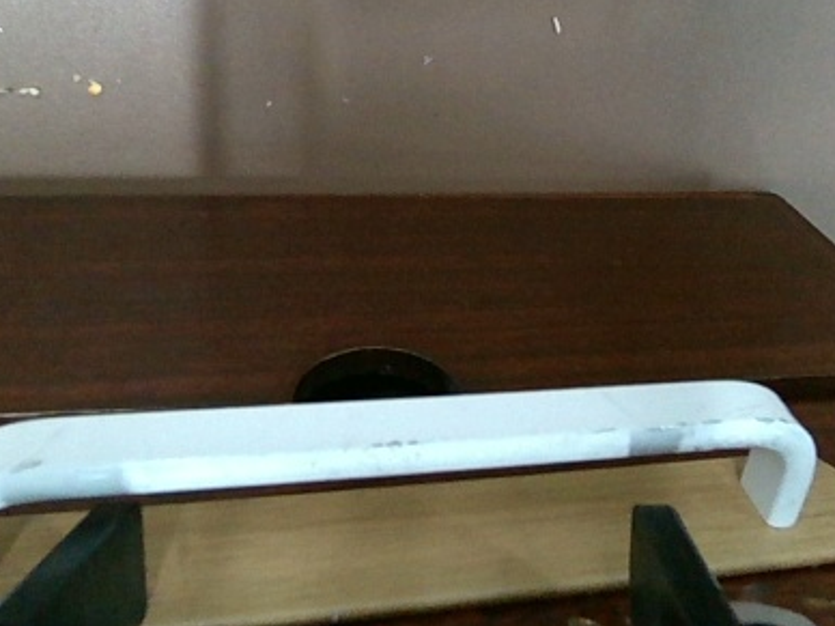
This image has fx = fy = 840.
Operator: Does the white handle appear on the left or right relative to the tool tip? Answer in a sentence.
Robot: From the hand's current position, the white handle is to the left.
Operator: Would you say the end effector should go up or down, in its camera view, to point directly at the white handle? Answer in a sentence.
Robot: From the wrist cam's viewpoint, getting the tool on the white handle means going up.
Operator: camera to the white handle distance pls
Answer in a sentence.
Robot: The image puts the white handle at a depth of 138 millimetres.
